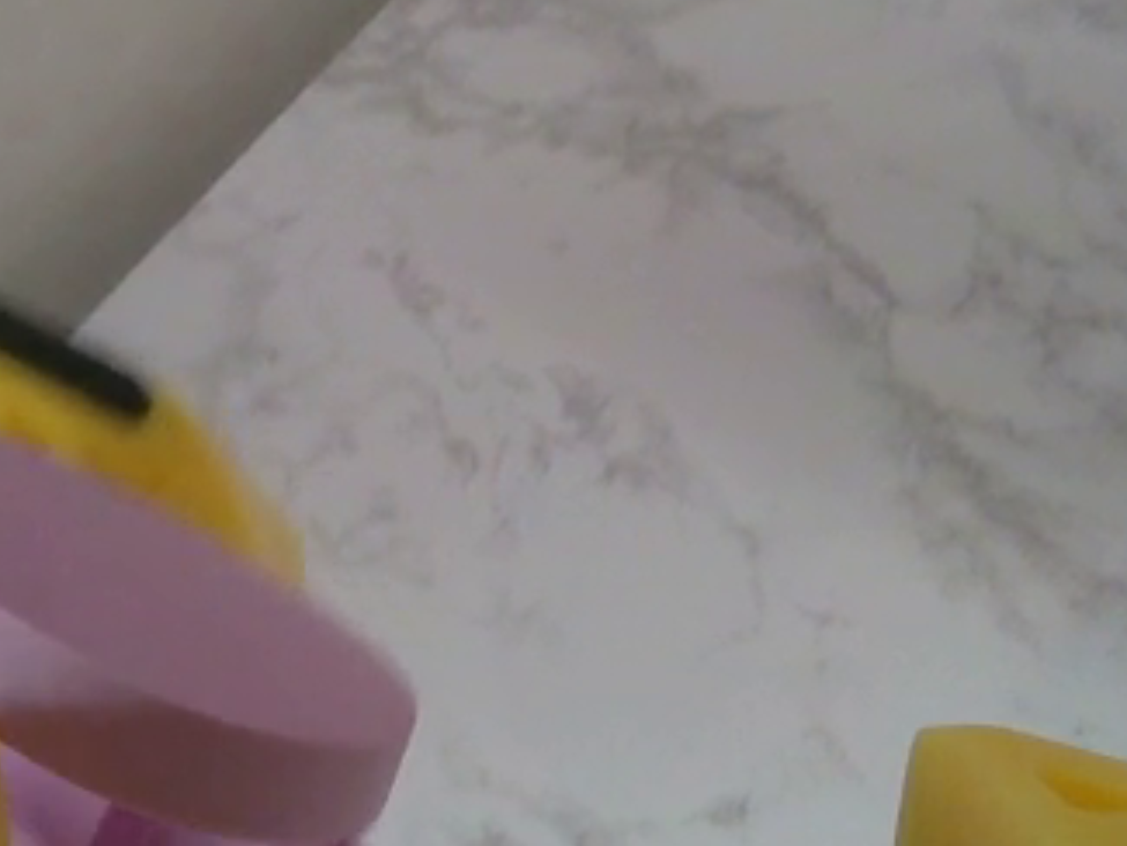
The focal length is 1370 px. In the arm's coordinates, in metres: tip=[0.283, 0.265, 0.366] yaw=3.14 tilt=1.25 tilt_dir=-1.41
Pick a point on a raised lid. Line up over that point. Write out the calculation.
Raised lid: at (64, 615)
Going straight down, the gripper lands: below the picture
Gap right in the picture ≈ -0.023 m
Gap up in the picture ≈ 0.010 m
Picture right, in the arm's axes = (cos(yaw), sin(yaw)) = (cos(3.14), sin(3.14)) = (-1.000, 0.002)
Picture up, in the arm's axes = (-sin(yaw), cos(yaw)) = (-0.002, -1.000)
Move = gap right × picture right + gap up × picture up = -0.023 × (-1.000, 0.002) + 0.010 × (-0.002, -1.000) = (0.023, -0.010) m
Goal = tip + move = (0.283, 0.265) + (0.023, -0.010) = (0.306, 0.255) m
Distance to move = √(0.023² + (-0.010)²) = 0.025 m
Already lined up (within 0.02 m)? 0.025 ≥ 0.02, so no
